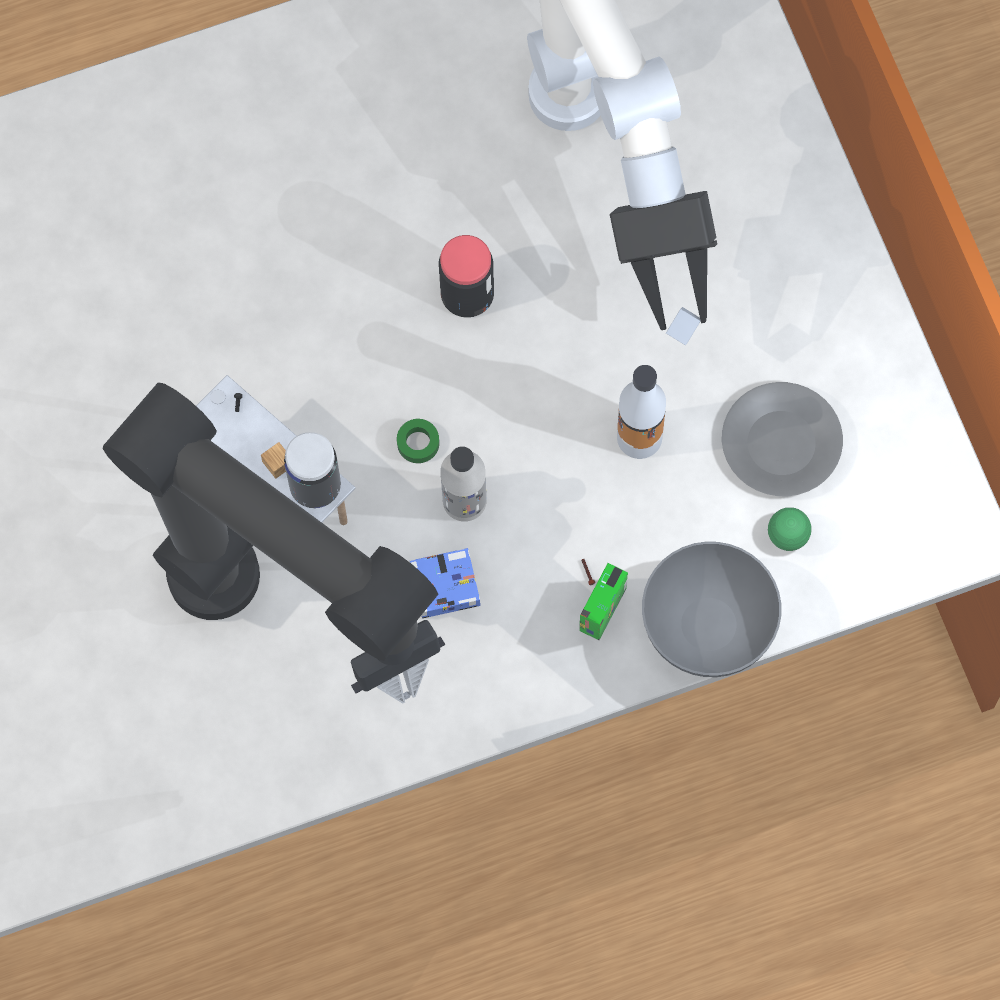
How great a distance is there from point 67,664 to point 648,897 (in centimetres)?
109.1

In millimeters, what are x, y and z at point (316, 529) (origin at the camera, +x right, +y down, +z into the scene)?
(-214, 34, 3967)

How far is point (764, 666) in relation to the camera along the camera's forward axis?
5178 mm

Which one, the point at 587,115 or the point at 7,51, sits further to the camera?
the point at 7,51

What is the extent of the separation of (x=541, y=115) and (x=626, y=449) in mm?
492

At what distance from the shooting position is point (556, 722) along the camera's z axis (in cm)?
437.3

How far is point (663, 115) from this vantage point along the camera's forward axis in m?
4.318

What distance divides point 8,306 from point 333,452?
0.616 m

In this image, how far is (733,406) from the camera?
448.7 centimetres

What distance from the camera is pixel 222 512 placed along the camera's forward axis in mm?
3960

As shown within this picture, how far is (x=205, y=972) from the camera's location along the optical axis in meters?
5.037

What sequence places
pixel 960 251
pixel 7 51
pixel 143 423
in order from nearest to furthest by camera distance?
pixel 143 423 → pixel 960 251 → pixel 7 51

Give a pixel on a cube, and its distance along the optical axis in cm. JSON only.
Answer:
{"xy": [274, 460], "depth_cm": 428.6}

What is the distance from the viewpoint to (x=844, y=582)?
442.9 centimetres

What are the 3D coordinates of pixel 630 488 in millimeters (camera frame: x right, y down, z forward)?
(171, -15, 4473)

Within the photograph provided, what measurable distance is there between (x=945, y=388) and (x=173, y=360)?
102.6 centimetres

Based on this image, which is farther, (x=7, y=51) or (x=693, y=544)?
(x=7, y=51)

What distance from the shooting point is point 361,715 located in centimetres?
437.9
